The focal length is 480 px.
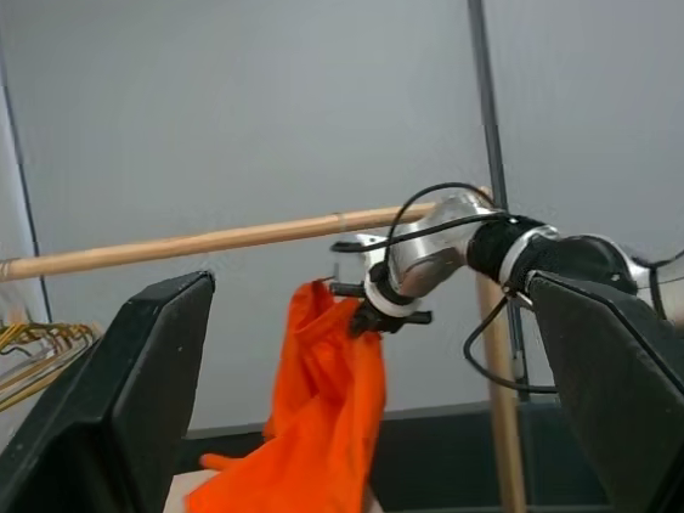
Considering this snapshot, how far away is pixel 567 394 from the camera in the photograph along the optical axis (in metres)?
0.094

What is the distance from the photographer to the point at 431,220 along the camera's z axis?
0.484m

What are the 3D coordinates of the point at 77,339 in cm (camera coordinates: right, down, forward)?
(-40.0, 12.6, 70.3)

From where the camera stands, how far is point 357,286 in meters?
0.541

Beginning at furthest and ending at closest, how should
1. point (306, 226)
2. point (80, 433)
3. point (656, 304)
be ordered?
point (306, 226), point (656, 304), point (80, 433)

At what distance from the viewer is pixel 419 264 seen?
46.8 cm

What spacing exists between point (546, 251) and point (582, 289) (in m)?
0.308

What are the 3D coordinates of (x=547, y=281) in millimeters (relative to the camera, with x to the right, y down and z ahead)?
(44, 5, 104)

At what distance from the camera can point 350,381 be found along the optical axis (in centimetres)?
55.3

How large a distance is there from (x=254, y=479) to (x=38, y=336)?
388 mm

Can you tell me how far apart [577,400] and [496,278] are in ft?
1.087

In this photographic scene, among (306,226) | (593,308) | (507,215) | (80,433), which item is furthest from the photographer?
(306,226)

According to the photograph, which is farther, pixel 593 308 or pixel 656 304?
pixel 656 304

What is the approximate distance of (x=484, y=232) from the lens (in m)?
0.430

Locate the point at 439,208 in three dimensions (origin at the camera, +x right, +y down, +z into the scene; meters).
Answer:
(0.097, -0.048, 0.490)

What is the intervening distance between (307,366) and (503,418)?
0.262 meters

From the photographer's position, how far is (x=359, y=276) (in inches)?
22.10

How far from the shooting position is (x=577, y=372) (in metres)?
0.089

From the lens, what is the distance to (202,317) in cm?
9.8

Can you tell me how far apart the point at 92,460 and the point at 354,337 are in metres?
0.486

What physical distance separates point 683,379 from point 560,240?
335 millimetres

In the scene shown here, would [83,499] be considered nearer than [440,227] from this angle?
Yes

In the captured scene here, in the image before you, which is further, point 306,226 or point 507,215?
point 306,226
